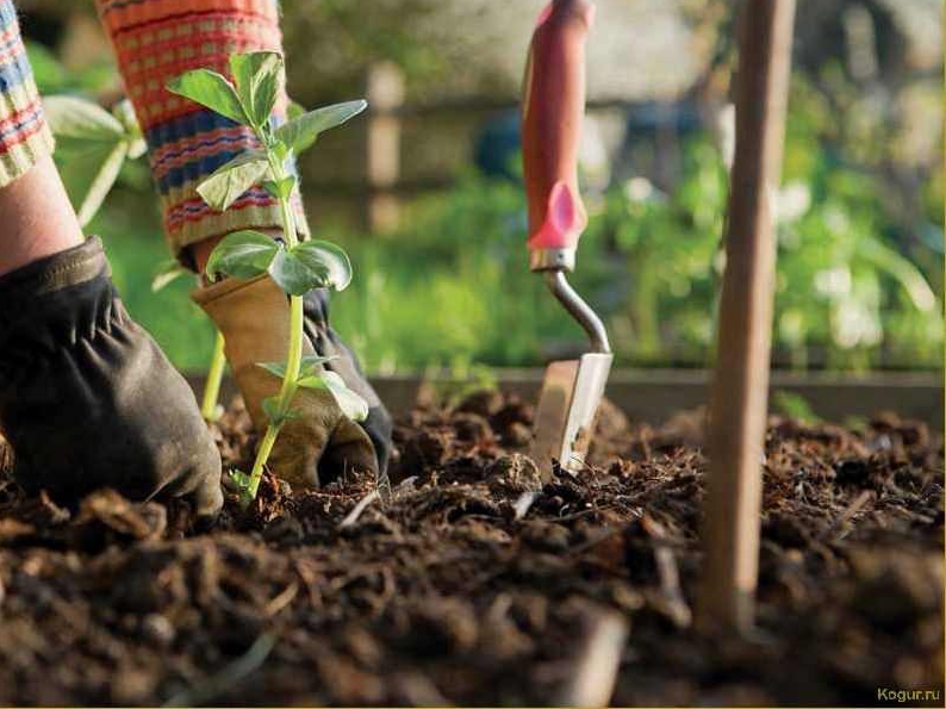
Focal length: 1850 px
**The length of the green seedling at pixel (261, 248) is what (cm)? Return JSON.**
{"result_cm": 19.7}

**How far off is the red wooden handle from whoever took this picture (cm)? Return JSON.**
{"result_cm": 92.7}

